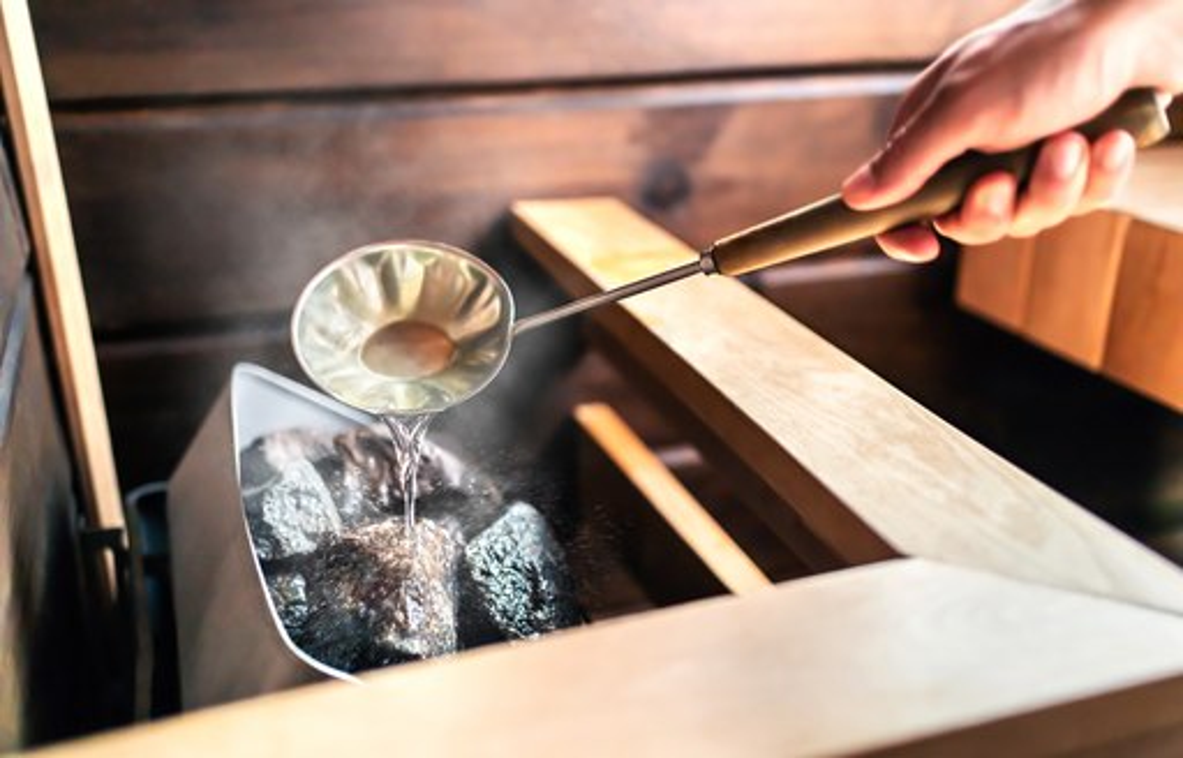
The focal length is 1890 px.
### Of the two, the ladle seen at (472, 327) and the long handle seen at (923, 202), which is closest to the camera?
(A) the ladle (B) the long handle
(B)

